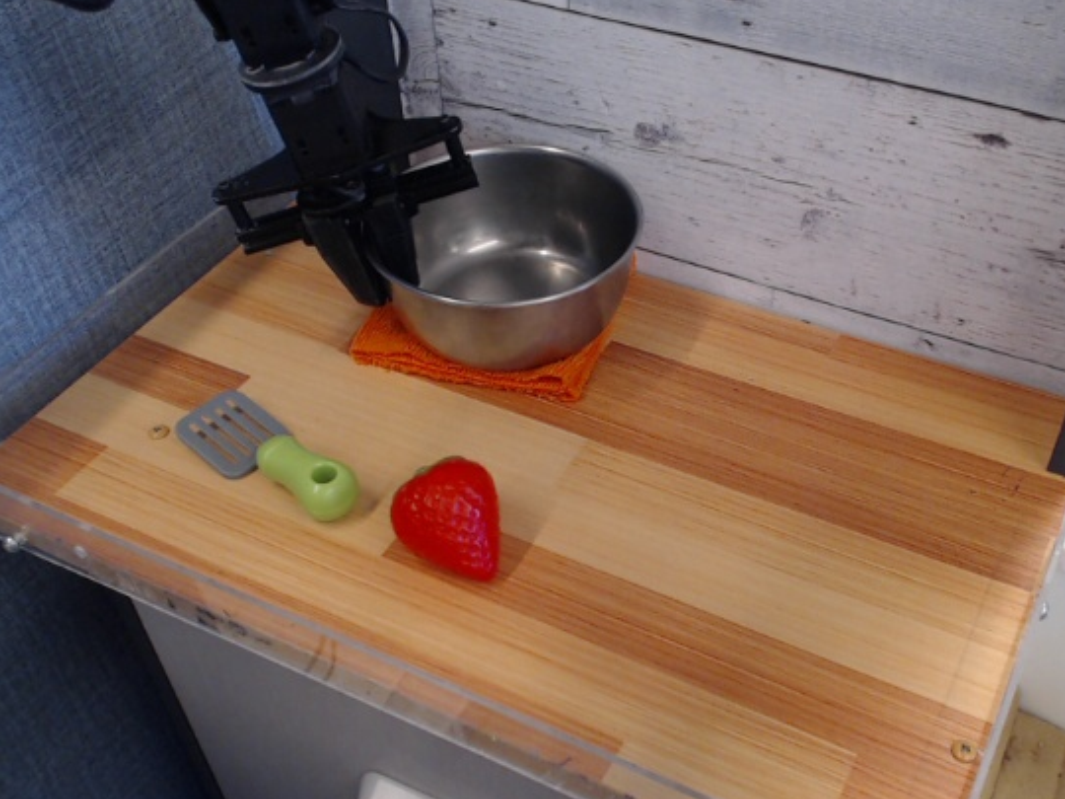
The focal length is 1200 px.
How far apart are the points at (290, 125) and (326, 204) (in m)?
0.044
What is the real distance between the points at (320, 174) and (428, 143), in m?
0.044
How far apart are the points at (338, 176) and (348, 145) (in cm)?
1.3
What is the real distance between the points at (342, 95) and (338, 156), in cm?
2.5
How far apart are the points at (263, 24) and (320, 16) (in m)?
0.023
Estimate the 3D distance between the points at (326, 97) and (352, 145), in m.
0.021
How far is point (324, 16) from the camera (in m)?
0.441
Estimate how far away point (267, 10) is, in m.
0.425
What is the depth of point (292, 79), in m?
0.435
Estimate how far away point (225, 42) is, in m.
0.443
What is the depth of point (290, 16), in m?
0.428
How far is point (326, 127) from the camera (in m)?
0.459
